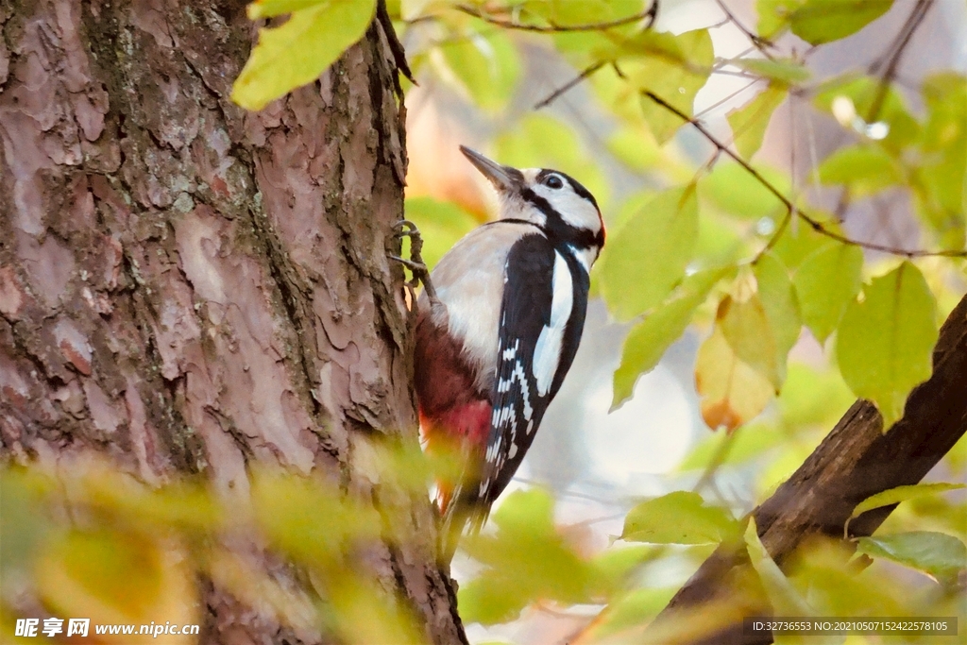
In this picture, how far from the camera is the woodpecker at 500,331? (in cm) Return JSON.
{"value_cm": 76.2}
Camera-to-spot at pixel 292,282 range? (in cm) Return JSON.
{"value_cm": 56.0}
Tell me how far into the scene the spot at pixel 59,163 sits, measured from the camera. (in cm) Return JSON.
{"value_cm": 53.4}
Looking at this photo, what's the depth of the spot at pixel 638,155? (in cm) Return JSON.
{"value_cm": 76.9}
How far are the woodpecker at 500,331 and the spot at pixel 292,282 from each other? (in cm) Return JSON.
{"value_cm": 22.2}
